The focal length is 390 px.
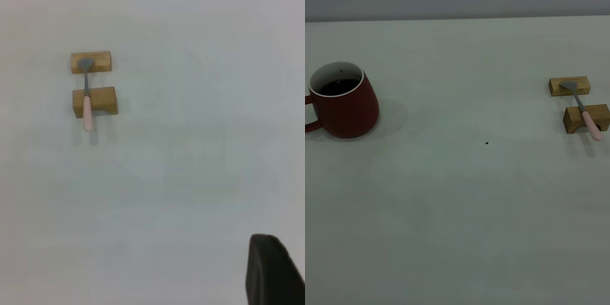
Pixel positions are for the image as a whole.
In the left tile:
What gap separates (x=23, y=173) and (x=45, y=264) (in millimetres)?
132

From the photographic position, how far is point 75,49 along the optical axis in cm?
64.9

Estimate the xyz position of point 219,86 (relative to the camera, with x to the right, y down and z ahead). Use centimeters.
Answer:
(10.5, -10.5, 61.3)

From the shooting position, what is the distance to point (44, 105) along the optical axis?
59.3 centimetres

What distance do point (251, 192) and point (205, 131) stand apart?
0.112 meters

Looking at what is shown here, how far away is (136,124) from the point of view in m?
0.578

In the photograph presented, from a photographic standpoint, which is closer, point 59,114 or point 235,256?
point 235,256

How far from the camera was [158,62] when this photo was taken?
635mm

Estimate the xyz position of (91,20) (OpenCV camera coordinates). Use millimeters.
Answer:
(-107, -231, 680)

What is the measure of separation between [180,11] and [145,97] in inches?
7.72

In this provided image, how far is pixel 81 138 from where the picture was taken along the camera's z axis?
0.566 metres

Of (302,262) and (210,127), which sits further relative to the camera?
(210,127)

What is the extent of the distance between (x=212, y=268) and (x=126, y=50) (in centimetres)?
37.6

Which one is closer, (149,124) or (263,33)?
(149,124)

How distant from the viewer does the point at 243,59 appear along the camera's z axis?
0.638 meters

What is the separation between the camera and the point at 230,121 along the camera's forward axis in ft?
1.907

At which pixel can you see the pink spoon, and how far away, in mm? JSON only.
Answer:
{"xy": [86, 105], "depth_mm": 538}

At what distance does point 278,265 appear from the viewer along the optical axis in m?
0.101
